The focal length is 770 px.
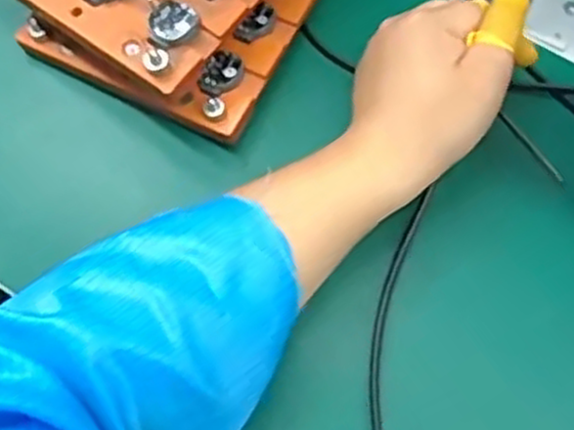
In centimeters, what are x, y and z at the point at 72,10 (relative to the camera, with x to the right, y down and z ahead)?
(-11.9, -11.5, 42.8)

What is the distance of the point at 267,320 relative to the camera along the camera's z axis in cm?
37.5

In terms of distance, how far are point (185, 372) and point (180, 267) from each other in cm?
4.8

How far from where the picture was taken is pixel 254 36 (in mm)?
457

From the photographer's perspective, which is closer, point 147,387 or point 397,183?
point 147,387

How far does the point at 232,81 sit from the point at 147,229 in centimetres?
11.3

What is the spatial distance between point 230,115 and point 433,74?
124 millimetres

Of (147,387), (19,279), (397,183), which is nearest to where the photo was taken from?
(147,387)

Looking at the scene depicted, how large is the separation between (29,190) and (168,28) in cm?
13.2

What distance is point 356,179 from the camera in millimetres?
399

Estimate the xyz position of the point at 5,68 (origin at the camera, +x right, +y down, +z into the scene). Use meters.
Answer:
(-0.174, -0.092, 0.481)

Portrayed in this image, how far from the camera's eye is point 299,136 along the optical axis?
0.461 m

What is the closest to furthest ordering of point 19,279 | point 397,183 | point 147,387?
point 147,387 < point 397,183 < point 19,279

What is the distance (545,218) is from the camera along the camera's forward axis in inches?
17.63

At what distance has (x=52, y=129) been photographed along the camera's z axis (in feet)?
1.546

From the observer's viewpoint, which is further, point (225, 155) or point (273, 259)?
point (225, 155)

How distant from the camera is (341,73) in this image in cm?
46.8

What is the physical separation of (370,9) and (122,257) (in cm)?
23.4

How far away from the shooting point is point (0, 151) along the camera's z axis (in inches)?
18.44

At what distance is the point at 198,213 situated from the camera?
0.389 m

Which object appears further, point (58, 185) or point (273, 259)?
point (58, 185)

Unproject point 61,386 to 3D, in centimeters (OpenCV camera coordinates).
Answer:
(-9.0, 6.8, 32.2)
